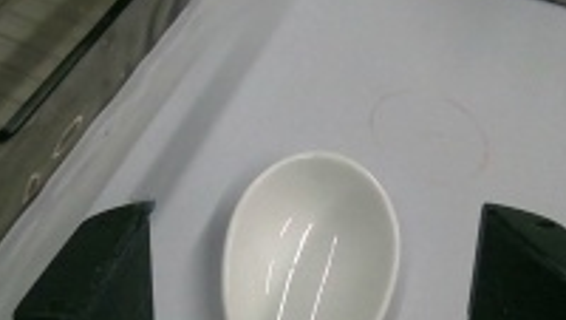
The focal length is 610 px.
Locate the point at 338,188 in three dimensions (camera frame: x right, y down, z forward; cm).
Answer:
(1.6, 0.8, 17.9)

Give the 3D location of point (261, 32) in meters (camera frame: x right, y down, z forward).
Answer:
(-0.008, -0.043, 0.215)

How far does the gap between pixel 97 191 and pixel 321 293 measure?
66mm

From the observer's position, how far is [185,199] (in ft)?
0.55

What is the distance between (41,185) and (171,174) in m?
0.04

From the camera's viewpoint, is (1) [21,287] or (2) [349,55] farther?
(2) [349,55]

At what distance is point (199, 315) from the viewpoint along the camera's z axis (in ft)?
0.49

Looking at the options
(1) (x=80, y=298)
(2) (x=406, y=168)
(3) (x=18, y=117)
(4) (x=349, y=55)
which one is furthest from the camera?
(4) (x=349, y=55)

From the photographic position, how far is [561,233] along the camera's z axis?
8.6 centimetres

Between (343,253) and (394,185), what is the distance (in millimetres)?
30

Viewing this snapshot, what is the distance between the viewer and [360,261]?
16.7cm

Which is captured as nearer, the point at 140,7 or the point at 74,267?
the point at 74,267

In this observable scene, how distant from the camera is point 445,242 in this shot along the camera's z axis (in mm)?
176

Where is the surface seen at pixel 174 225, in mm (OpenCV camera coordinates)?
(-29, 18, 163)

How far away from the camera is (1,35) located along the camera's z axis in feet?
0.63

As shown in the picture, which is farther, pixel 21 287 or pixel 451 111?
pixel 451 111

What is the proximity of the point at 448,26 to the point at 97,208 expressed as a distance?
0.480 ft

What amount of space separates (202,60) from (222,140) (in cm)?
3.3

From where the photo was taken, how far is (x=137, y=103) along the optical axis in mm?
186

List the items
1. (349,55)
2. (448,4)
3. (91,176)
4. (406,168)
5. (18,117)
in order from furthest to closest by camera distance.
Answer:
(448,4), (349,55), (406,168), (91,176), (18,117)

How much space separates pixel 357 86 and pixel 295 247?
6.7 centimetres

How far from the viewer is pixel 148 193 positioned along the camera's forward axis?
167 mm

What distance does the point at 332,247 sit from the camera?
168mm
